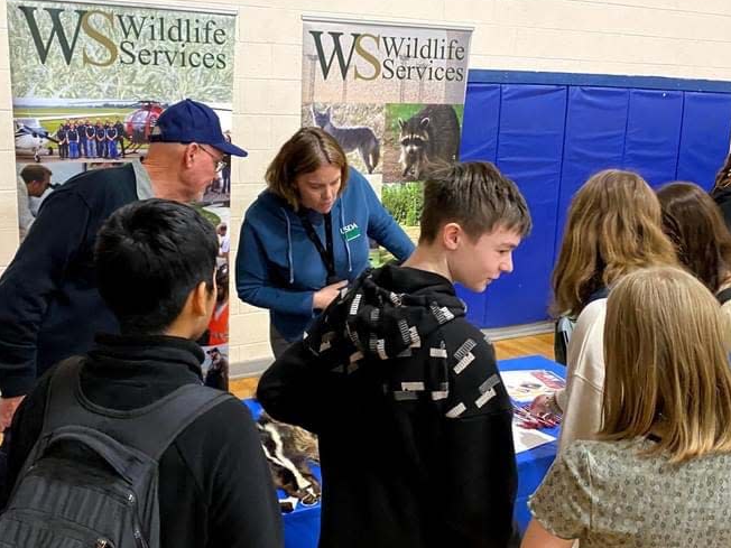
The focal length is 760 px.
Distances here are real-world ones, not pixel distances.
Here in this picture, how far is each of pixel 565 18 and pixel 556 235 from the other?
1480 millimetres

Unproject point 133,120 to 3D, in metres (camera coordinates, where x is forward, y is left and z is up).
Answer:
(3.70, 1.13, 0.75)

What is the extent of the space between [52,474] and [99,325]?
1080 millimetres

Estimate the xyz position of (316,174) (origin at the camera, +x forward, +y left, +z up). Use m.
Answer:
(2.30, 0.15, 0.30)

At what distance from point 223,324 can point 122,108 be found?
3.81ft

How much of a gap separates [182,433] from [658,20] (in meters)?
5.47

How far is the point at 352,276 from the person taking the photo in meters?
2.60

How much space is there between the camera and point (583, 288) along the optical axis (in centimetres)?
181

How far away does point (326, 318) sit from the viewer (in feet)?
4.73

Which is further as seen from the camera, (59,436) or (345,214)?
(345,214)

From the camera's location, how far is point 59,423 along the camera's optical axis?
105cm

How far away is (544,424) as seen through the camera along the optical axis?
215 cm

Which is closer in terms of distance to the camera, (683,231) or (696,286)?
(696,286)

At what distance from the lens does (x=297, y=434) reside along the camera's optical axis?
2.04 meters

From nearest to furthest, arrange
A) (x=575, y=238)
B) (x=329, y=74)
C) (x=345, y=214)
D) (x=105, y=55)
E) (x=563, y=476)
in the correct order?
(x=563, y=476) < (x=575, y=238) < (x=345, y=214) < (x=105, y=55) < (x=329, y=74)

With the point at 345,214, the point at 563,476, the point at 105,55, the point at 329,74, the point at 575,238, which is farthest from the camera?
the point at 329,74

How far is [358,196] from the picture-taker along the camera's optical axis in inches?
101

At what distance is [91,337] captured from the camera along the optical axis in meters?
2.05

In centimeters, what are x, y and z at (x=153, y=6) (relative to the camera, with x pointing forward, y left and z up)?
(367, 103, 130)

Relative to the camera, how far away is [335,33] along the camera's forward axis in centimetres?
430

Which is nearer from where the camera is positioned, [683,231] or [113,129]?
[683,231]

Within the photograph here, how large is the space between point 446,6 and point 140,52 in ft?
6.41

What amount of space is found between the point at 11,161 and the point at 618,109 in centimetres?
397
